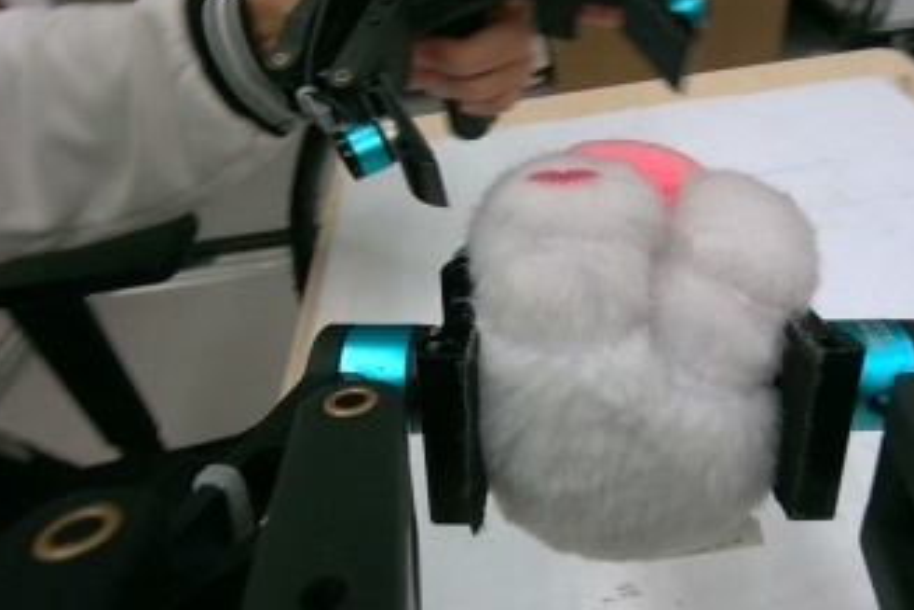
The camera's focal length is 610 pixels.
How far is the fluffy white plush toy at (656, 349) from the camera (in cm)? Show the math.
Real size ~ 4.2 cm
Edge pixels: (482, 349), (781, 349)
Size in the image = 781 - 482 = 299 px
Distance = focal length * real size / size in the image = 610 * 4.2 / 299 = 8.6 cm
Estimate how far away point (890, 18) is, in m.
1.835
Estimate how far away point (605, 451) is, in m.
0.081
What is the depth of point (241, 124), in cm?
31.5
